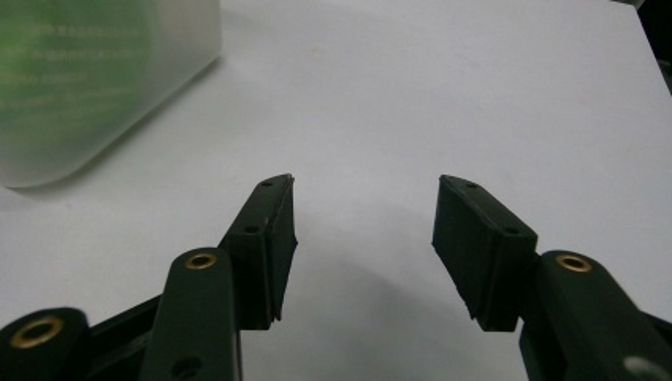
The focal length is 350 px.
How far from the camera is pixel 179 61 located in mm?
163

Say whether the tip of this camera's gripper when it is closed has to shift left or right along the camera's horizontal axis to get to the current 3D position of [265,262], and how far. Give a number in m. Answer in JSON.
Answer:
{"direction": "left", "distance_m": 0.023}

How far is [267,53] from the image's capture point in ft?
0.688

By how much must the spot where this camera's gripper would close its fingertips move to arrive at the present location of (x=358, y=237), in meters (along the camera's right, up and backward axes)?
(0.000, -0.012, -0.021)

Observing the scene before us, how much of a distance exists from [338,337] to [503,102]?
0.162m

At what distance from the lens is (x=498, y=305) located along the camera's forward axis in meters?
0.073

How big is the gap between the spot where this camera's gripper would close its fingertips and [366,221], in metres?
0.027

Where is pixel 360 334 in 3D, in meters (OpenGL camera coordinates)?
(0.008, -0.046, -0.110)

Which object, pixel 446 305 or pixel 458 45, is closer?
pixel 446 305

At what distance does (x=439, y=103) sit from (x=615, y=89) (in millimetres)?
122

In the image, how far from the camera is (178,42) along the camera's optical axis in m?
0.157

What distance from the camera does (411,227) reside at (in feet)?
0.452

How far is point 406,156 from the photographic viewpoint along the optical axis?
16.3cm

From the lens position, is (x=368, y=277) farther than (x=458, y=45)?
No

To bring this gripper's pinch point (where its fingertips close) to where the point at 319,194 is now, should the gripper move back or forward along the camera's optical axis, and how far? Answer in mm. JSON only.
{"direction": "forward", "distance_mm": 33}

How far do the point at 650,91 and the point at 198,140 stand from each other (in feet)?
0.889

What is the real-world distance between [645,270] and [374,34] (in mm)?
195

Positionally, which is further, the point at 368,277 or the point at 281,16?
the point at 281,16

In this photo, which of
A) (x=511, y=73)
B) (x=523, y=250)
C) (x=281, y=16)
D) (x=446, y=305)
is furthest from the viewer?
(x=281, y=16)

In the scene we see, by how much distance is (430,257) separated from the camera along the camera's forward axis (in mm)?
130

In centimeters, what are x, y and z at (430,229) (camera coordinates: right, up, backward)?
(3.8, -1.6, -13.8)

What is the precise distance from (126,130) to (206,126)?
36mm

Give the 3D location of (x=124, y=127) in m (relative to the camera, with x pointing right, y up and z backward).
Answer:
(-0.091, 0.027, -0.148)

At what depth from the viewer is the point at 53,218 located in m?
0.128

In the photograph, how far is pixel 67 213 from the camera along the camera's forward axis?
0.425 feet

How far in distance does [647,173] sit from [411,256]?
0.442 feet

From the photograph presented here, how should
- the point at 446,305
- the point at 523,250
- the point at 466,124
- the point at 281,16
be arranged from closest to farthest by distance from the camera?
1. the point at 523,250
2. the point at 446,305
3. the point at 466,124
4. the point at 281,16
